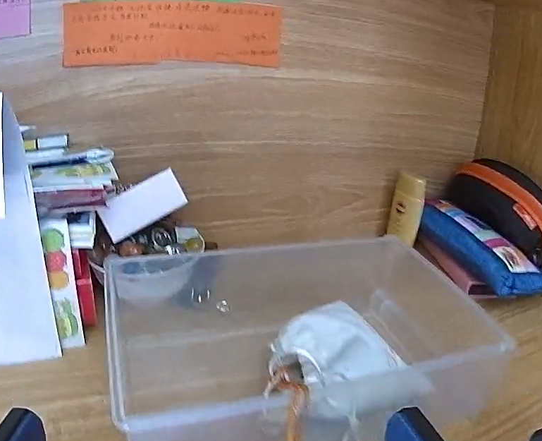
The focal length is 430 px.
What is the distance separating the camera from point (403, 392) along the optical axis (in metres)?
0.233

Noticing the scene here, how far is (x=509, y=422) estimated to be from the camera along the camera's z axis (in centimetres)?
28.3

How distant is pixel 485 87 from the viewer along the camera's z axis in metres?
0.542

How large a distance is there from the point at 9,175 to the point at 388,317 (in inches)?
13.20

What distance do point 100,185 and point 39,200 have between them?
4.5 centimetres

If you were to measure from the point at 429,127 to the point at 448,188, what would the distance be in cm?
8.6

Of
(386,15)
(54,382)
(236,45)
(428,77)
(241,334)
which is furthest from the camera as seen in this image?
(428,77)

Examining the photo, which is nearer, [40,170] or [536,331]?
[40,170]

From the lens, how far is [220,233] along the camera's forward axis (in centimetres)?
46.8

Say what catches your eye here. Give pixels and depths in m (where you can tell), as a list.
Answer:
- orange cord (292,436)
- small yellow bottle (405,207): 0.509 m
- clear plastic box (193,348)
- orange zip (509,200): 0.455 m
- desk (76,401): 0.264 m
- blue pencil pouch (485,252): 0.433 m

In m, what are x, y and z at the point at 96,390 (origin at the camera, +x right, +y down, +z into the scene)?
(-0.124, 0.120, 0.275)

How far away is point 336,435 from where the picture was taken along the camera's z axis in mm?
235

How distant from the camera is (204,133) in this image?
1.385 feet

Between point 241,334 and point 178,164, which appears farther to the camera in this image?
point 178,164

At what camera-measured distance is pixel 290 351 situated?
0.265m

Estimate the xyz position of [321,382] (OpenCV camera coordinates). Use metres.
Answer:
(0.033, 0.099, 0.256)

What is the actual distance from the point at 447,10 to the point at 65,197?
1.605 ft

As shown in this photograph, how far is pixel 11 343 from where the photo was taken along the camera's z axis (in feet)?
0.922
